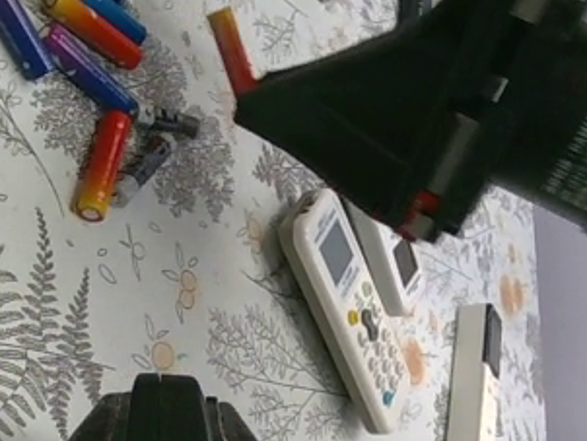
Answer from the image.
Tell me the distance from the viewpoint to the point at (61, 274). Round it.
25 cm.
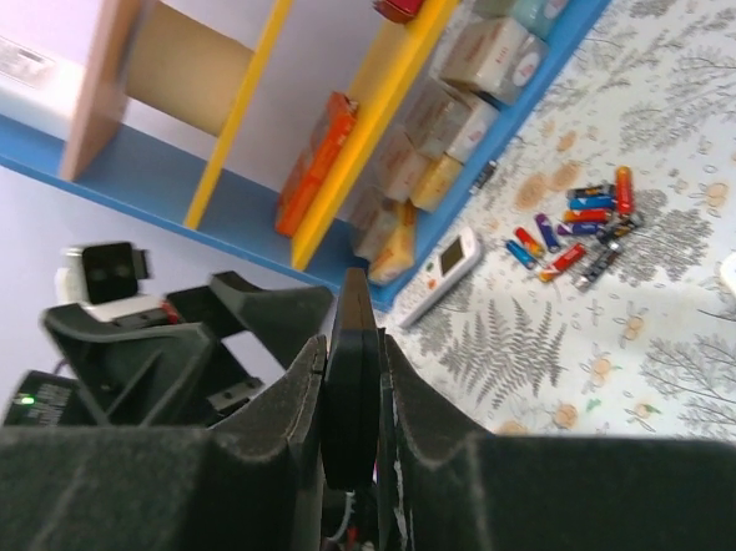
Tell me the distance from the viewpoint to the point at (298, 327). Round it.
32 cm.
